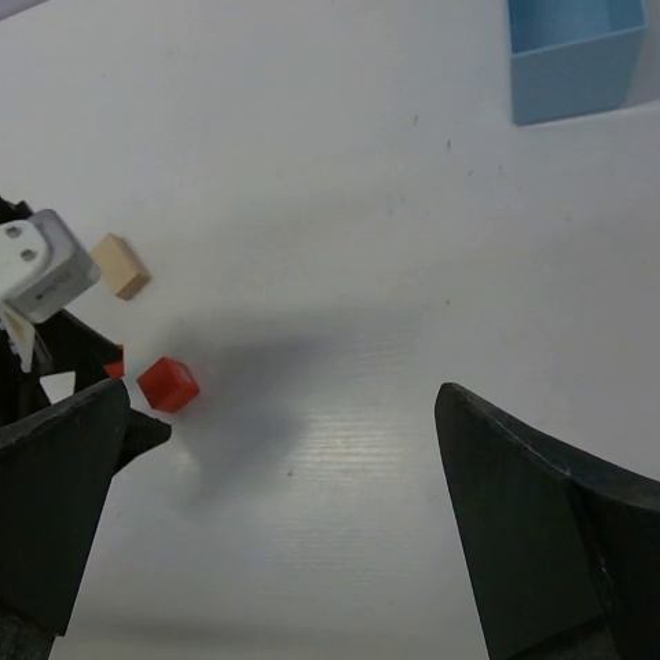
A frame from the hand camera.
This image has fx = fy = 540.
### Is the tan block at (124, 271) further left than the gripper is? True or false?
true

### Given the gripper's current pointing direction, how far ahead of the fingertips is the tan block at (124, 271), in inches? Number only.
9.8

